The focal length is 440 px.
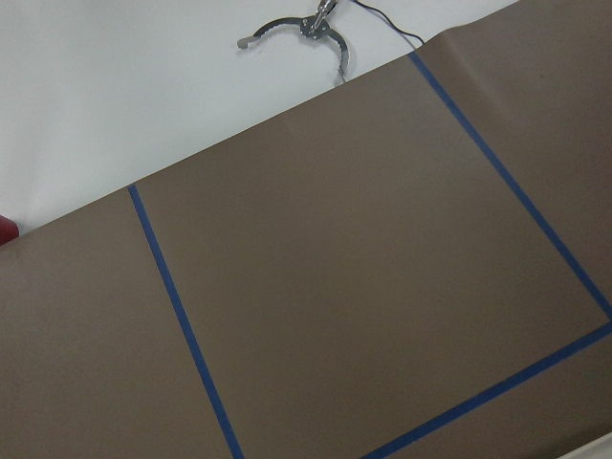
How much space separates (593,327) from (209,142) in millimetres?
550

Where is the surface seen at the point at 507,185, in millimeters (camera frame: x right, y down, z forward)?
(230, -53, 509)

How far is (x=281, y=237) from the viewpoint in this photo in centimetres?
51.2

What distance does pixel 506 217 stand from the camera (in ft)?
1.63

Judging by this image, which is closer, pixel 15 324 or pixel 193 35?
pixel 15 324

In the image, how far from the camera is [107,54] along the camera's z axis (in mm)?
757

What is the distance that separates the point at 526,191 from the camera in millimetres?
504

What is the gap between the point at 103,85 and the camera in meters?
0.74

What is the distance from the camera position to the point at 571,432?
0.42m

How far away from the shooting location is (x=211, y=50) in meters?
0.74

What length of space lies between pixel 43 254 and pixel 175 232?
16.2 cm

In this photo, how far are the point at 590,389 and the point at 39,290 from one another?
0.60 m

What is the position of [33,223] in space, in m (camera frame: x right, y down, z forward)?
(-0.404, -0.013, 0.658)

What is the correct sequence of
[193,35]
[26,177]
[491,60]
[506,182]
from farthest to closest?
[193,35] > [26,177] > [491,60] > [506,182]

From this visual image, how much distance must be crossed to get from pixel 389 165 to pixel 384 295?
156mm

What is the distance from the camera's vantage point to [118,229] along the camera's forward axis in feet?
1.75

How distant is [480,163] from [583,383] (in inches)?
9.99

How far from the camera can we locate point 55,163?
2.270 ft

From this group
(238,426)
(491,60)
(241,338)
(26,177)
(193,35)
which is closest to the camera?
(238,426)

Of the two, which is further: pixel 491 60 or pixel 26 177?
pixel 26 177

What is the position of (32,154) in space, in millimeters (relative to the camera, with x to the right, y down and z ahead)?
(-434, -123, 701)

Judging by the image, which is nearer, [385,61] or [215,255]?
[215,255]

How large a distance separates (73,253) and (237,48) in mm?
423
